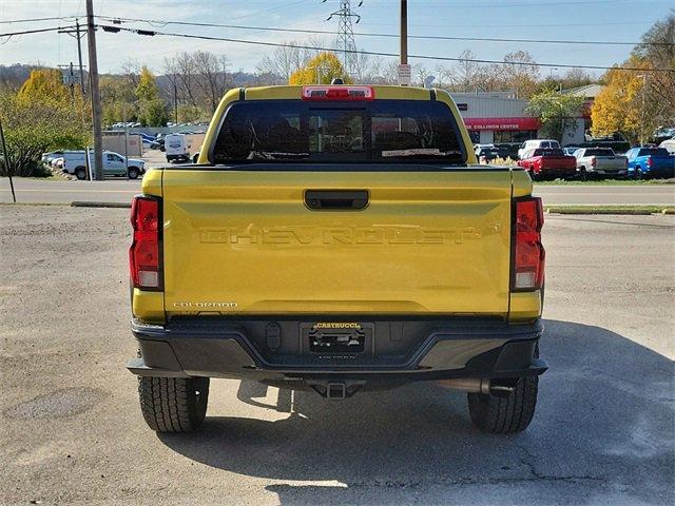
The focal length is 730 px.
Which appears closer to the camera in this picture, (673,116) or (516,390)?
(516,390)

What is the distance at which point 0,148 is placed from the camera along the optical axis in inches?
1486

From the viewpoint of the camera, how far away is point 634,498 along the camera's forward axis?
3.73 m

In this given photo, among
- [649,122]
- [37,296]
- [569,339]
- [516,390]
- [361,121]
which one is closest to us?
[516,390]

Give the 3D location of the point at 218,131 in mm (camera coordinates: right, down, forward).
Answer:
(-828, -850, 5074)

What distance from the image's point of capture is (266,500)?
3.69m

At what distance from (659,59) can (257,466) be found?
6538 centimetres

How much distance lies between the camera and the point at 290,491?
378cm

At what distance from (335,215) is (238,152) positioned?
72.1 inches

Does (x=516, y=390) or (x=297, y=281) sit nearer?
(x=297, y=281)

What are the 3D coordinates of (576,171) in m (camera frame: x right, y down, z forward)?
(11.46, -3.92, 34.91)

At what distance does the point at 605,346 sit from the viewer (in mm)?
6609

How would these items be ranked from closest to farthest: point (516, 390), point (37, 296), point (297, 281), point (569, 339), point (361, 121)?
point (297, 281)
point (516, 390)
point (361, 121)
point (569, 339)
point (37, 296)

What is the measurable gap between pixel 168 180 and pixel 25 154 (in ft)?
124

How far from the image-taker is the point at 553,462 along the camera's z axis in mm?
4152

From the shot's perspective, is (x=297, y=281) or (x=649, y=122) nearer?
(x=297, y=281)

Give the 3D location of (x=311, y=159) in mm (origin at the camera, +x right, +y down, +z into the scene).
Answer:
(-182, -658, 5125)

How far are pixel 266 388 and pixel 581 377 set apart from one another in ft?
8.09

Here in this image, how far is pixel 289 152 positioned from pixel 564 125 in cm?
7365

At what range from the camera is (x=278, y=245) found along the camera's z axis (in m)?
3.55

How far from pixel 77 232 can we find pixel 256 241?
11881 millimetres

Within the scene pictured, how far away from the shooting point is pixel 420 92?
521 centimetres

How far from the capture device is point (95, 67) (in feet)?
112
